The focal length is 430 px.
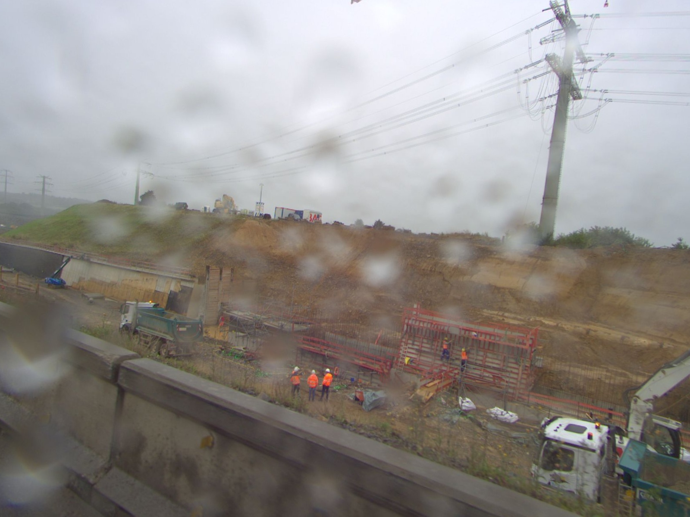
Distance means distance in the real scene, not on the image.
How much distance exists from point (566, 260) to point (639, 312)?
1081cm

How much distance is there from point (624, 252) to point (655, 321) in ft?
40.2

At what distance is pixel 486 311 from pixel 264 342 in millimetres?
26957

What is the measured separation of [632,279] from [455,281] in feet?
66.2

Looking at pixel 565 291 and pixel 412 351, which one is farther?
pixel 565 291

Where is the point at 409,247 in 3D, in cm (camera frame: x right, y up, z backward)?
(998, 162, -6608)

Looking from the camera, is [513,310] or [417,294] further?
[417,294]

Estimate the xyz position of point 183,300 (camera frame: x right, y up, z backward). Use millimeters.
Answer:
(-20840, -5159, -54344)

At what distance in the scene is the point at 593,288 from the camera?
52.1 meters

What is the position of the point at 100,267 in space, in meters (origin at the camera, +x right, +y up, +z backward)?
(-41.19, -1.39, -70.58)

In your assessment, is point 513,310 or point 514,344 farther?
point 513,310

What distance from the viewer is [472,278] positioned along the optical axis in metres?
57.2

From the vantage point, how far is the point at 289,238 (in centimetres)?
7234

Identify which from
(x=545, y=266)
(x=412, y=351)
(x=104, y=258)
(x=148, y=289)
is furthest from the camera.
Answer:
(x=104, y=258)

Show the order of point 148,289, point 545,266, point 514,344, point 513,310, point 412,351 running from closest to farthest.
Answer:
point 514,344 → point 412,351 → point 513,310 → point 545,266 → point 148,289

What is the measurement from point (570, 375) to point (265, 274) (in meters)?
42.0

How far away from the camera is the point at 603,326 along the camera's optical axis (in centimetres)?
4647

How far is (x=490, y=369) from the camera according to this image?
3037cm

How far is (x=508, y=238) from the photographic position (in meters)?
72.1

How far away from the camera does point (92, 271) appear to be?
72031 mm

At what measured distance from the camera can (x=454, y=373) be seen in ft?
110

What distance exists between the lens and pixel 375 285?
59.2 metres

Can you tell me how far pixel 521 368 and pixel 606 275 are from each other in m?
29.8
